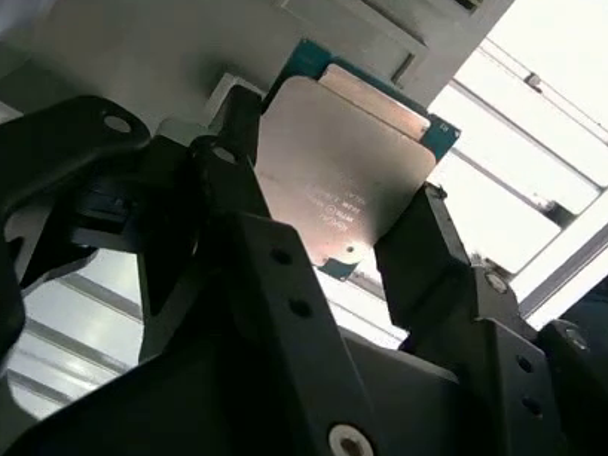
which one closer to camera, pixel column 45, row 361 or pixel column 298, row 150? Return JSON.
Answer:
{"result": "pixel column 298, row 150"}
